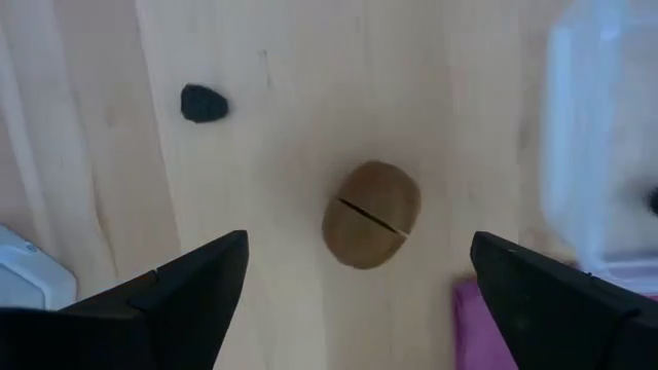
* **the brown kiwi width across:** 46 mm
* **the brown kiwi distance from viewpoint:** 180 mm
